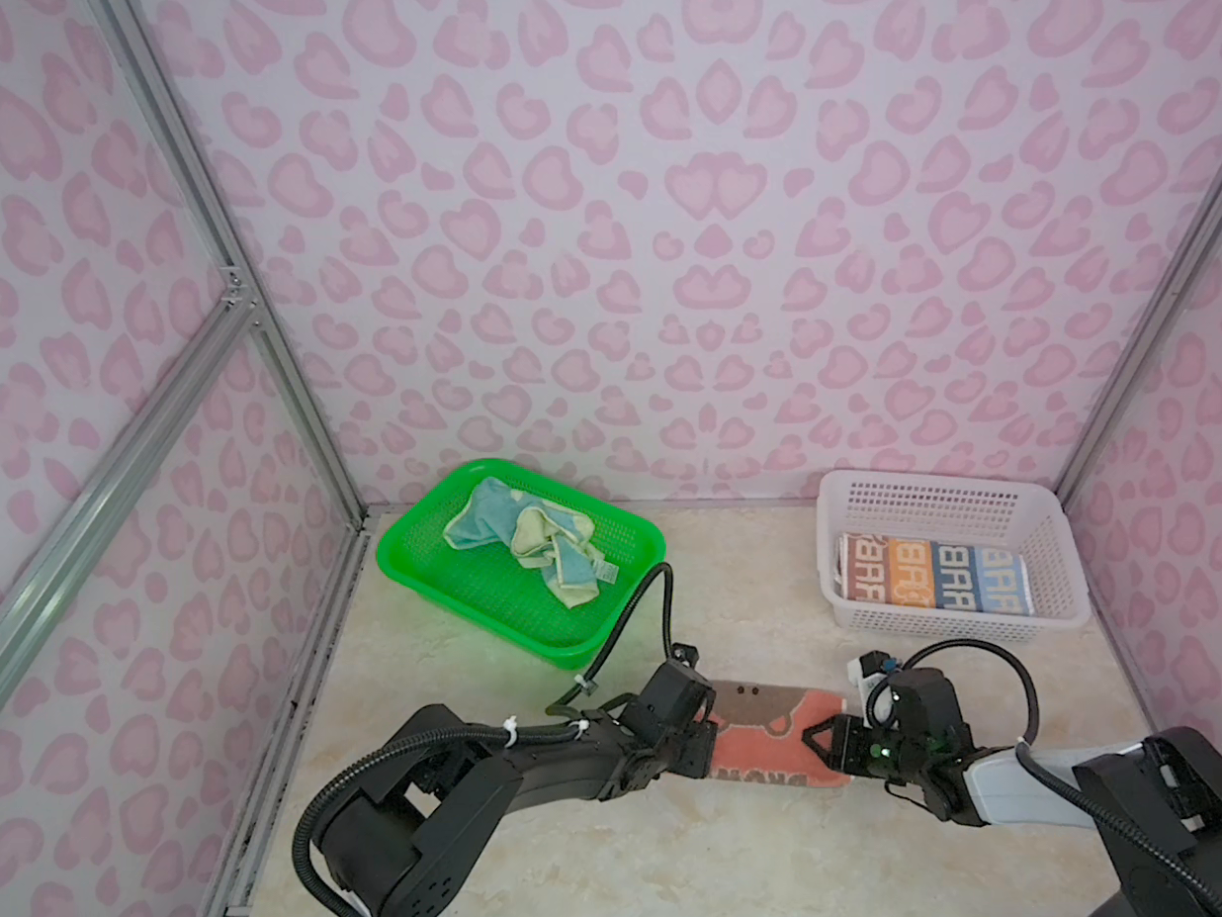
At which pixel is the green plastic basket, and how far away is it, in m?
(538, 556), 1.118 m
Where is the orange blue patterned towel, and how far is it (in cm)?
(892, 571), 109.4 cm
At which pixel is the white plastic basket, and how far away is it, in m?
(953, 555), 1.101 m
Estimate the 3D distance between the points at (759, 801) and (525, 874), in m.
0.291
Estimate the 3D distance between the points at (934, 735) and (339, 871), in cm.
55.6
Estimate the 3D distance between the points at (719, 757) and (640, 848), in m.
0.144
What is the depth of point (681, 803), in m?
0.910
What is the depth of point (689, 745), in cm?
86.0
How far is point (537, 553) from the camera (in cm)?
110.7
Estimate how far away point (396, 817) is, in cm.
49.7
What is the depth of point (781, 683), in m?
1.021
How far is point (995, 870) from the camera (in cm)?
85.5
